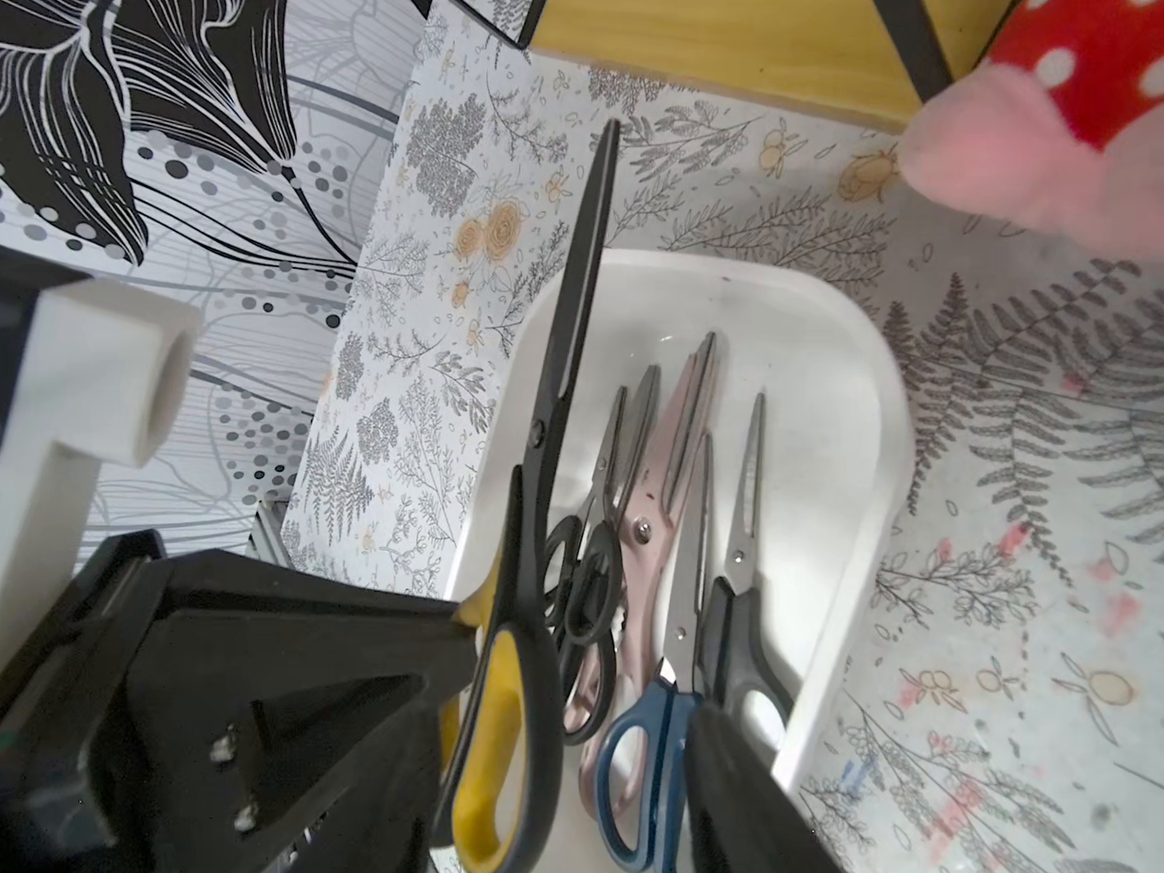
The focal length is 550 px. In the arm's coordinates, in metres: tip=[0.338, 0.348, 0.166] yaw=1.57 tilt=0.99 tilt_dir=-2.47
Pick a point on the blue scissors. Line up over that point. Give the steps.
Blue scissors: pixel (670, 700)
Going straight down, the gripper lands at: (853, 655)
Gap right in the picture: about -0.067 m
Gap up in the picture: about -0.021 m
Picture right, in the arm's axes = (cos(yaw), sin(yaw)) = (cos(1.57), sin(1.57)) = (0.001, 1.000)
Picture up, in the arm's axes = (-sin(yaw), cos(yaw)) = (-1.000, 0.001)
Move = gap right * picture right + gap up * picture up = -0.067 * (0.001, 1.000) + (-0.021) * (-1.000, 0.001) = (0.021, -0.067) m
Target = tip + move = (0.338, 0.348) + (0.021, -0.067) = (0.359, 0.281) m
Length of the move = sqrt(0.021^2 + (-0.067)^2) = 0.070 m
Lined up before the move (within 0.02 m)? 0.070 >= 0.02, so no
